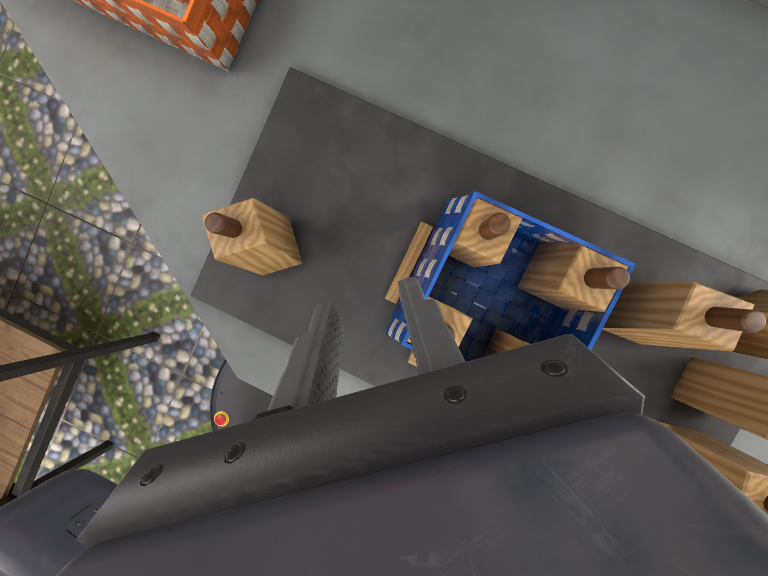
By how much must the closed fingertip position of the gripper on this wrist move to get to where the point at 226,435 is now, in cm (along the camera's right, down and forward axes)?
(-3.1, 2.6, -8.8)

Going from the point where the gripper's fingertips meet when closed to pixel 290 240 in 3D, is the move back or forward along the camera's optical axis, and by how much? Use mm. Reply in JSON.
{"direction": "forward", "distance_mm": 136}

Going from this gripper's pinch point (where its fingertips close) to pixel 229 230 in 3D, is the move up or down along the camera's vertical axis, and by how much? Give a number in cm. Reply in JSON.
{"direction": "up", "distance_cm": 5.5}

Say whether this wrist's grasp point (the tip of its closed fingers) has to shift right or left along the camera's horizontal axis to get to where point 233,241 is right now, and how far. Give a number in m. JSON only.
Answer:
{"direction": "left", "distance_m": 0.118}

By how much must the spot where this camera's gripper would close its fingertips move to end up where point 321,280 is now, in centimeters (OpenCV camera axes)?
(-6.2, -1.8, 15.5)

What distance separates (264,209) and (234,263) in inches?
2.25

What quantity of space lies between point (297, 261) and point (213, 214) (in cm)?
10.0

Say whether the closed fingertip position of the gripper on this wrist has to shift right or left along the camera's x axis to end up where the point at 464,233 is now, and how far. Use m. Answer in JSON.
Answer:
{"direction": "right", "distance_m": 0.071}

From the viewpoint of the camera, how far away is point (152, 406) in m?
1.137

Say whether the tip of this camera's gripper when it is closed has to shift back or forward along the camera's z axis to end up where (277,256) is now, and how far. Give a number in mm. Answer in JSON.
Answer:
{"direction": "forward", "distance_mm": 113}

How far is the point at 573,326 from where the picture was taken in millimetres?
257

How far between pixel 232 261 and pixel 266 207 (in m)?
0.058

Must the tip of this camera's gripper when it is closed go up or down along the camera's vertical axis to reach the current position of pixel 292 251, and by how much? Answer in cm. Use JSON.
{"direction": "up", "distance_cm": 4.8}

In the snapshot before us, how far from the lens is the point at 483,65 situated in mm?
306

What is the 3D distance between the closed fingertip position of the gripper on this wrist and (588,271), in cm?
17.4

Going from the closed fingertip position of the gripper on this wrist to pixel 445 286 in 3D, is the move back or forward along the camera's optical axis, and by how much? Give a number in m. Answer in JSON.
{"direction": "forward", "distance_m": 0.145}

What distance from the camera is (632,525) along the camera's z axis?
33 millimetres

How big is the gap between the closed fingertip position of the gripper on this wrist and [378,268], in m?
0.154

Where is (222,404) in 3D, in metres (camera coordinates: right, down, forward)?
(-0.495, 0.357, 0.852)

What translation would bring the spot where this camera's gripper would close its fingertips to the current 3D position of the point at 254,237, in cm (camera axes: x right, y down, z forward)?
(-10.0, -5.2, 7.6)
